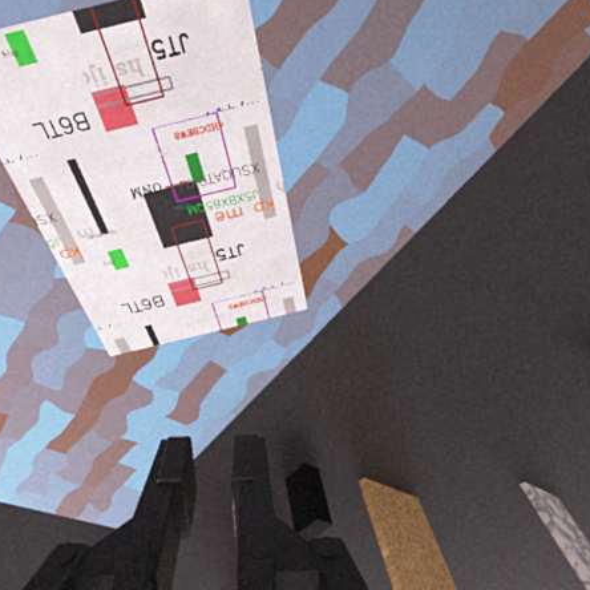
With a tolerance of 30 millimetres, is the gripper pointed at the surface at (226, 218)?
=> yes
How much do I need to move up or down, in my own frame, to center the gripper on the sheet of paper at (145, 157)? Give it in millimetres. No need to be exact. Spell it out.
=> up: forty-eight millimetres
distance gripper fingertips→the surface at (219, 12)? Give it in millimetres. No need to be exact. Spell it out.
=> two hundred ninety-four millimetres
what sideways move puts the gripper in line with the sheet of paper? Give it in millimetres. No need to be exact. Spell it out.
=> left: seventy-seven millimetres
